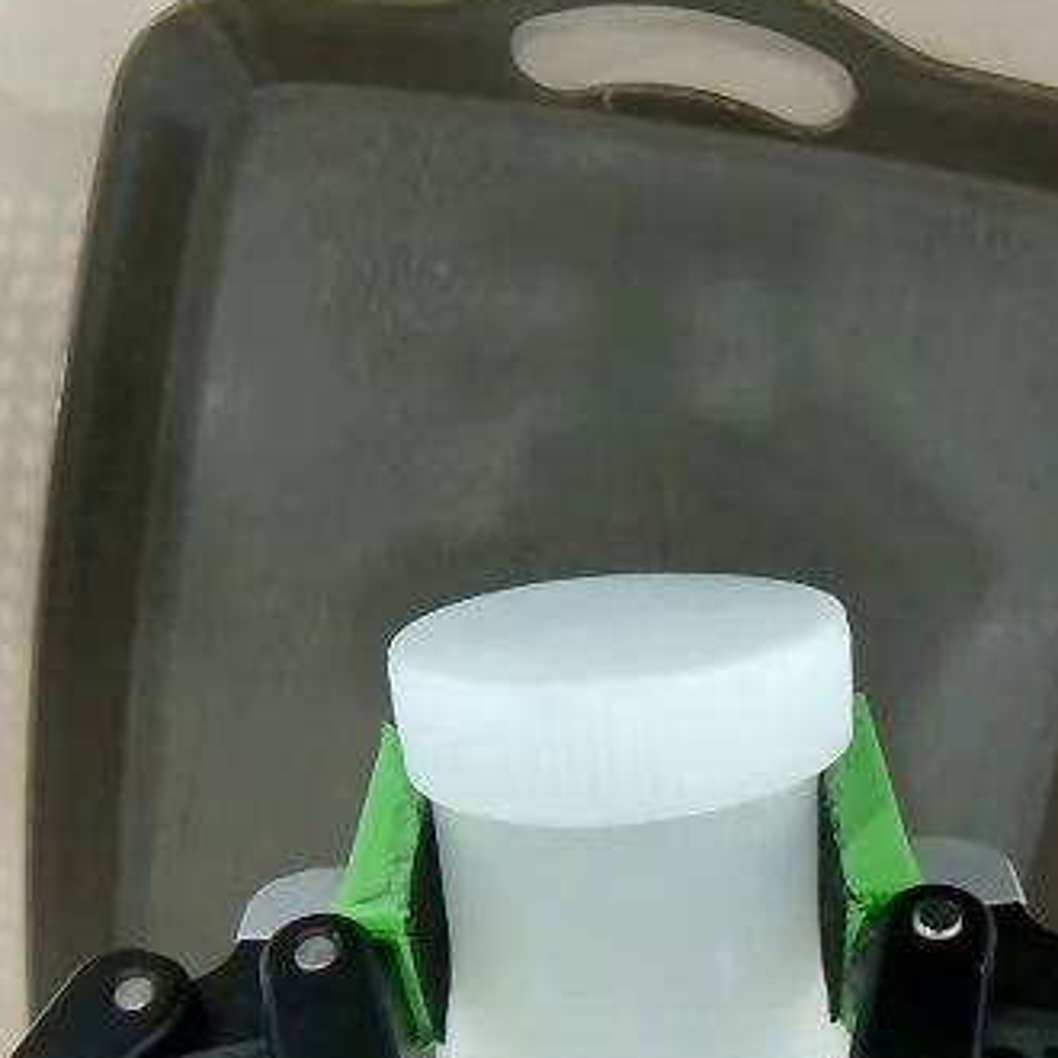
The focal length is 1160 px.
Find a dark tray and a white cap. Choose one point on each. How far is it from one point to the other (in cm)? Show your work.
Dark tray: pixel (437, 328), depth ≈ 29.1 cm
White cap: pixel (601, 700), depth ≈ 11.6 cm
Gap across the image ≈ 8.0 cm
Depth gap = 29.1 - 11.6 = 17.5 cm
Total distance = sqrt(gap across the image^2 + depth gap^2) = sqrt(8.0^2 + 17.5^2) = 19.2 cm
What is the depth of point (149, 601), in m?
0.299
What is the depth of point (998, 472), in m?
0.281
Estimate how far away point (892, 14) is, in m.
0.278
